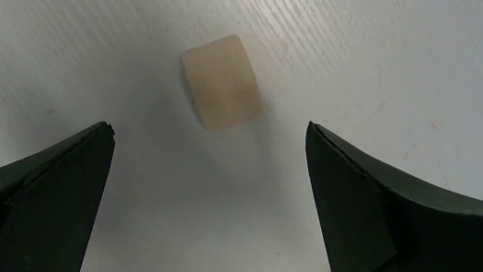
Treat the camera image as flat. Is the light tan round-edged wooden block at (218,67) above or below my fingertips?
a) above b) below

a

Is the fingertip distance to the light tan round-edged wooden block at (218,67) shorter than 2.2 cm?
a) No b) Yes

a

